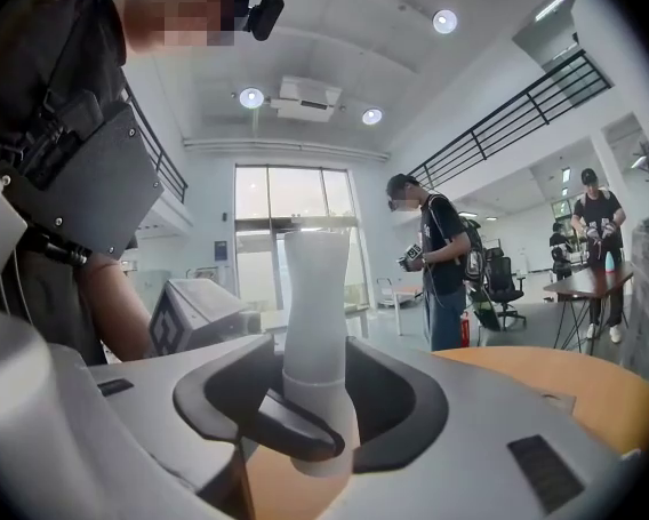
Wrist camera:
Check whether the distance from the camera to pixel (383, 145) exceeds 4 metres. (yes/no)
Yes.
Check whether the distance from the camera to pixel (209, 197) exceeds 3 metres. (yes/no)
Yes.
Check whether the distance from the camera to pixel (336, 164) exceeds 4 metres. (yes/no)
Yes.
